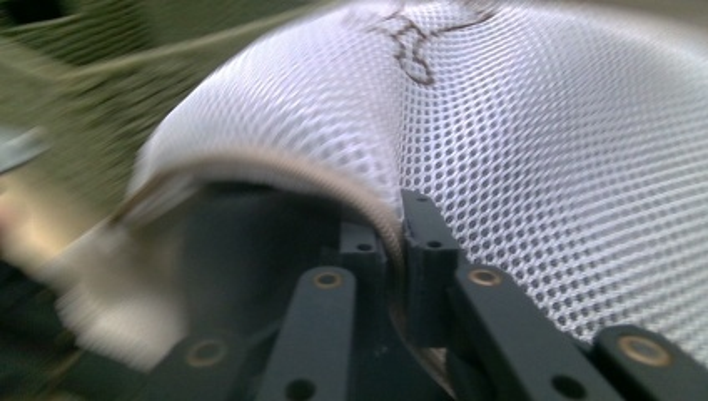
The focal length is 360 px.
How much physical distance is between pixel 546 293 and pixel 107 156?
0.236 meters

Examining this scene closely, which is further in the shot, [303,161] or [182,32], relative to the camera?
[182,32]

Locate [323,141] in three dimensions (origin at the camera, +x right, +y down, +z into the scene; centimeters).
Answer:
(-0.8, -1.6, 9.7)

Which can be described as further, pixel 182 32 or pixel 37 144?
pixel 182 32

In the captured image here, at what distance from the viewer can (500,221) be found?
0.388 feet

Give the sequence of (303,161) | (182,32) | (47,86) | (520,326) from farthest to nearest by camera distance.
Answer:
(182,32), (47,86), (303,161), (520,326)

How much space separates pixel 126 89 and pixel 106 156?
4.2cm

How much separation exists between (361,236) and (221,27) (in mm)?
486

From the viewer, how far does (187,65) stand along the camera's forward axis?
0.234 meters

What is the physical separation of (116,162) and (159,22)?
40.2cm

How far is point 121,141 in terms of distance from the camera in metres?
0.216

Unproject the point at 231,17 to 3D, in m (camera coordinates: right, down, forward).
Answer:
(-0.155, -0.232, 0.459)

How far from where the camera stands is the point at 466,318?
0.064m

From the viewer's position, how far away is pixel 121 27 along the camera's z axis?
1.788ft

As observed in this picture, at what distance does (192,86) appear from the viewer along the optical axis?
243 millimetres

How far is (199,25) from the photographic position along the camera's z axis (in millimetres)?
488

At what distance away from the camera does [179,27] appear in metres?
0.506
